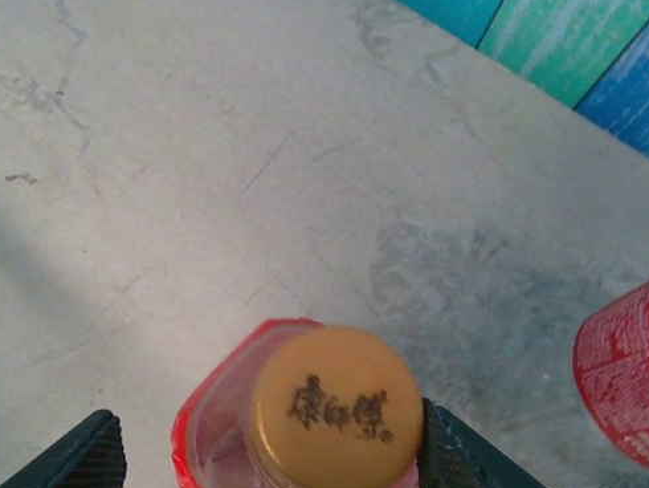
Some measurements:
the red-labelled bottle at x=636, y=367 left-right offset from the jaws = 4.9 in right.
the red-labelled bottle at x=636, y=367 forward separation from the fingertips along the approach axis = 2.7 in.
finger alignment to the orange cap at x=333, y=410 = 0.4 in right, 0.4 in up.
